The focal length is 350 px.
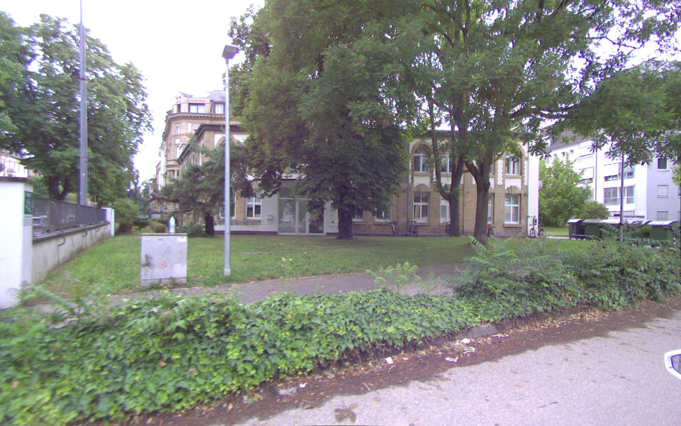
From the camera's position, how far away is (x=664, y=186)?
42.7m

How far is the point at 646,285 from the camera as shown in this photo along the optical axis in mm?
6642

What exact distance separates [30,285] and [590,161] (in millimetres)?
60705

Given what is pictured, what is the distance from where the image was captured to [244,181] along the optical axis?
72.9ft

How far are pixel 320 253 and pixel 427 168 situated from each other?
18496mm

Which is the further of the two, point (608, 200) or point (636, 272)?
point (608, 200)

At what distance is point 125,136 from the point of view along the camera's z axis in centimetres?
2678

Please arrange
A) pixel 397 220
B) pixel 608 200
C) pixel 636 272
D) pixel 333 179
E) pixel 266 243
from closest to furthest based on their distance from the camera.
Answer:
pixel 636 272
pixel 333 179
pixel 266 243
pixel 397 220
pixel 608 200

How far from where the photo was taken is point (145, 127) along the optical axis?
33.7 m

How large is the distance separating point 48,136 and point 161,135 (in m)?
45.9

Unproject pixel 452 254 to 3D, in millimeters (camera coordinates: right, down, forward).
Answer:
(3404, 1152, 10890)

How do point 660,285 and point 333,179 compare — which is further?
point 333,179

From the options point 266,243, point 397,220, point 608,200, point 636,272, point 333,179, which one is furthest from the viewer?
point 608,200

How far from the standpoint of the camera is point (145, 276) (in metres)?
6.55

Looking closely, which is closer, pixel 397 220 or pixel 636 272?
pixel 636 272

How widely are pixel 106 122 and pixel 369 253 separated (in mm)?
25204

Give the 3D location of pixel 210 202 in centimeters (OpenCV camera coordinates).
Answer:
(-731, -68, 1927)

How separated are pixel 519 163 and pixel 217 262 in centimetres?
2546

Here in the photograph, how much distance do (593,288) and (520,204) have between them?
915 inches

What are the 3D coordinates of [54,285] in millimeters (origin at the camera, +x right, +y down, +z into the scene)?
(-5080, 1178, 6134)

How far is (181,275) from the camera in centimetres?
686

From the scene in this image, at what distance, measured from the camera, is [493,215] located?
27.0 meters

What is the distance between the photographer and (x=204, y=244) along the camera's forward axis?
14.1m
